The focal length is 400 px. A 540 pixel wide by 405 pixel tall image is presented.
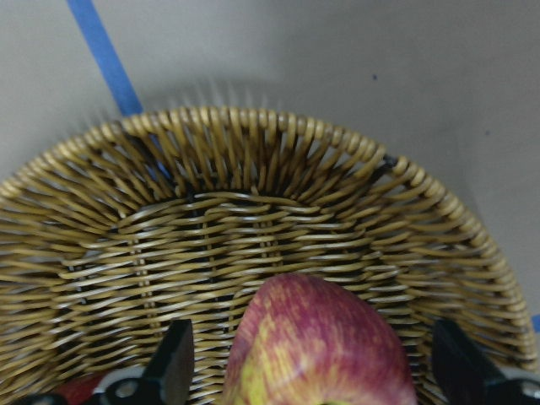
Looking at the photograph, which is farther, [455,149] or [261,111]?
[455,149]

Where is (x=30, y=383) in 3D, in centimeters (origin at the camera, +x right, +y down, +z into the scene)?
(-11.4, 8.4, 18.1)

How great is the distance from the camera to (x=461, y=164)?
16.9cm

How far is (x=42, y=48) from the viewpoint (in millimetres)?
156

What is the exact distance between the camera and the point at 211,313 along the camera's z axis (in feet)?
0.611

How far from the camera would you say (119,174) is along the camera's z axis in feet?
0.500

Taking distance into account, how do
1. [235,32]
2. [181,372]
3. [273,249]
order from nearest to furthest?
[181,372], [235,32], [273,249]

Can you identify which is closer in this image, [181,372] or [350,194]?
[181,372]

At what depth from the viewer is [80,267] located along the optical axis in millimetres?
176

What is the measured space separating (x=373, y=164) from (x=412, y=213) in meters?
0.028

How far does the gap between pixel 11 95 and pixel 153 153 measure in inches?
2.79

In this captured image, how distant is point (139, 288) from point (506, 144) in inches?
6.80

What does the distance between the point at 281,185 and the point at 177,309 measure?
0.255 ft

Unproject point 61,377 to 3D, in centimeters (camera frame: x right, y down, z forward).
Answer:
(-10.2, 8.3, 18.6)

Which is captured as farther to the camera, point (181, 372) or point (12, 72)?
point (12, 72)

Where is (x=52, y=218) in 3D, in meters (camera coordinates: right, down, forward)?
(-0.091, 0.007, 0.159)

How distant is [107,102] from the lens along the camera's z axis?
162 millimetres

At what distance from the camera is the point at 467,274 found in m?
0.154

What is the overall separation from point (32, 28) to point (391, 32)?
0.141 m

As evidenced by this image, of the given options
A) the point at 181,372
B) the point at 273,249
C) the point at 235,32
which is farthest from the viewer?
the point at 273,249

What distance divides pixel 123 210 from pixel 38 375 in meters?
0.091

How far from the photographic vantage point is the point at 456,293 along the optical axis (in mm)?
163

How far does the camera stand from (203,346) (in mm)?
189
